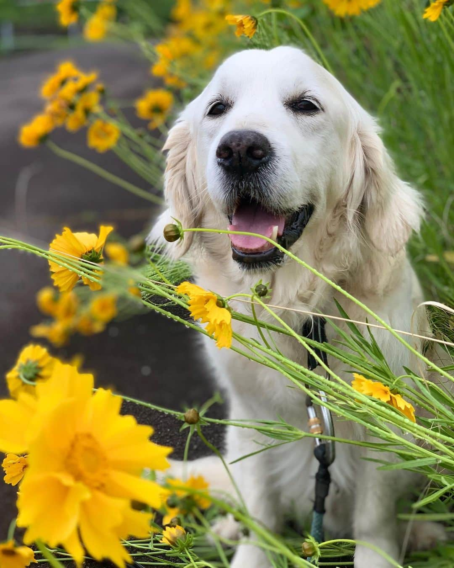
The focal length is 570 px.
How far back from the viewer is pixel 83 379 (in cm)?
70

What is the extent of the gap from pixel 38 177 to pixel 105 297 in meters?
2.79

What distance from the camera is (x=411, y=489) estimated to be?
6.02ft

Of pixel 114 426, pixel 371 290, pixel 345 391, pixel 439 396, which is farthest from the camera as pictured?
pixel 371 290

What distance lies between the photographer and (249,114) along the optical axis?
1.61 meters

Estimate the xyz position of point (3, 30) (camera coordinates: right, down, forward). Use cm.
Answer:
(-444, -504, 1142)

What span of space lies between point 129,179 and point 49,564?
13.6 ft

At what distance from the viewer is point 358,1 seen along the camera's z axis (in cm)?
205

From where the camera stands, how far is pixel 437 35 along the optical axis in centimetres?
215

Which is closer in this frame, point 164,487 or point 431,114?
point 164,487

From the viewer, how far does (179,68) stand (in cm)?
309

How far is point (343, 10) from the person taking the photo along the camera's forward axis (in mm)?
2061

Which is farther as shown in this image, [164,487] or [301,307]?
[301,307]

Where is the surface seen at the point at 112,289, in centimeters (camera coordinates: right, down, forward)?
(-17, 1, 84)

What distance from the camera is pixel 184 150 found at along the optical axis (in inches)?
81.7

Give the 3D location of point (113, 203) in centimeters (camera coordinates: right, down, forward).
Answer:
(-95, -68, 481)

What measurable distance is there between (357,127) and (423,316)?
0.68 meters

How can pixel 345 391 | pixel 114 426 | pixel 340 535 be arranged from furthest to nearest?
1. pixel 340 535
2. pixel 345 391
3. pixel 114 426

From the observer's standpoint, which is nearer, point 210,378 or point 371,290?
point 371,290

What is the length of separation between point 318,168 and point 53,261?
92cm

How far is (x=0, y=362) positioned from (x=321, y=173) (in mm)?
2169

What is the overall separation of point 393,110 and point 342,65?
36 cm

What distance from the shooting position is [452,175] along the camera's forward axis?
8.45ft
